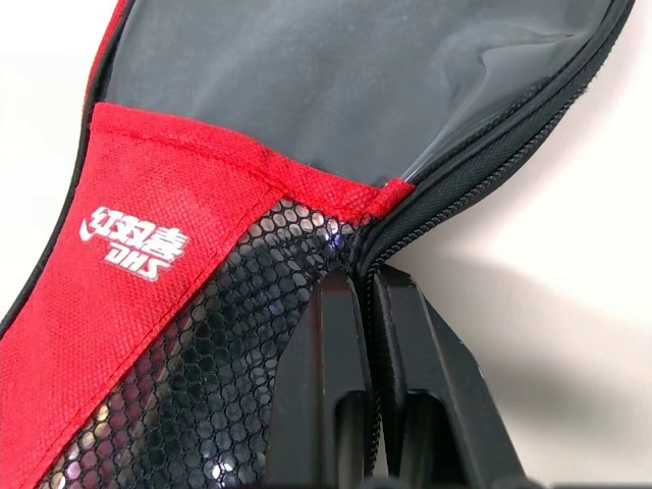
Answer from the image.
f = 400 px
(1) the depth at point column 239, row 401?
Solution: Approx. 9.4 centimetres
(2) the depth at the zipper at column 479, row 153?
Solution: Approx. 8.5 centimetres
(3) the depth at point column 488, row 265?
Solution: Approx. 10.4 centimetres
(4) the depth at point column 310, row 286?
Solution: Approx. 9.6 centimetres
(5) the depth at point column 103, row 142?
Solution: Approx. 12.4 centimetres
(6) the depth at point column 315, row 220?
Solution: Approx. 10.0 centimetres
